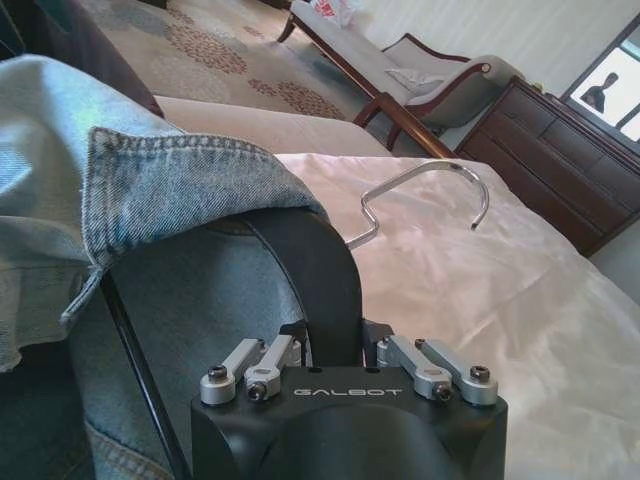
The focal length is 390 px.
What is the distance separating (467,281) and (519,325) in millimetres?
122

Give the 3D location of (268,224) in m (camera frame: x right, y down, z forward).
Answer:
(-0.026, -0.010, 0.217)

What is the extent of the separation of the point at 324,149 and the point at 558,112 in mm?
2040

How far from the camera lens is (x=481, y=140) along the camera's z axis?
2.83 m

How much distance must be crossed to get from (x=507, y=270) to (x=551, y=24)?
295.4 cm

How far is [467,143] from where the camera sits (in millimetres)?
2899

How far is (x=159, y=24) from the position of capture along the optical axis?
8.391ft

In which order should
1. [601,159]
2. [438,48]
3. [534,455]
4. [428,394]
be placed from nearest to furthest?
[428,394]
[534,455]
[601,159]
[438,48]

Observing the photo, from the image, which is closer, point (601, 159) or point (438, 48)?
point (601, 159)

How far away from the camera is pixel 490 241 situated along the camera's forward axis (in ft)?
3.03

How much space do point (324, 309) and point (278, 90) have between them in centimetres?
283.2

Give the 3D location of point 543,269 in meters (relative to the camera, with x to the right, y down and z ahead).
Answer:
(0.561, 0.067, 0.956)

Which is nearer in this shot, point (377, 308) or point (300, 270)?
point (300, 270)

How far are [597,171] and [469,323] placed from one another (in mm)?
2413

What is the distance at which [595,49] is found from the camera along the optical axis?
8.901 feet

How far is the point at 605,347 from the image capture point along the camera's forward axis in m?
0.85

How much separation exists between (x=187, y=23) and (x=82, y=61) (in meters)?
2.60

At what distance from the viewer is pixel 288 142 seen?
118.4 centimetres

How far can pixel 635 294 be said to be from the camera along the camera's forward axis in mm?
2752

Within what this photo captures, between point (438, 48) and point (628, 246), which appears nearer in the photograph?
point (628, 246)

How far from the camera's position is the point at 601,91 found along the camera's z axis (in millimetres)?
2705

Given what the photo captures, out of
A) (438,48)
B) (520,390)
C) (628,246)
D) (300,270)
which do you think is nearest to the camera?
(300,270)

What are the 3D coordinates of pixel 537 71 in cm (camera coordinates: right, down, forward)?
(169.8, -130.7, 296.4)
